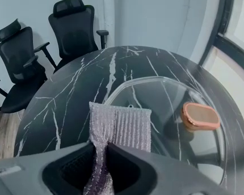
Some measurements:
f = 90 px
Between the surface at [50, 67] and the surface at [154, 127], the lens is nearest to the surface at [154, 127].
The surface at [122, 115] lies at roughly 12 centimeters from the camera.
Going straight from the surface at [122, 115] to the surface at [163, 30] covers 68 centimeters.
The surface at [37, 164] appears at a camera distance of 3 centimeters.
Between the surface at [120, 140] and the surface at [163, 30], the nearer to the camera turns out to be the surface at [120, 140].
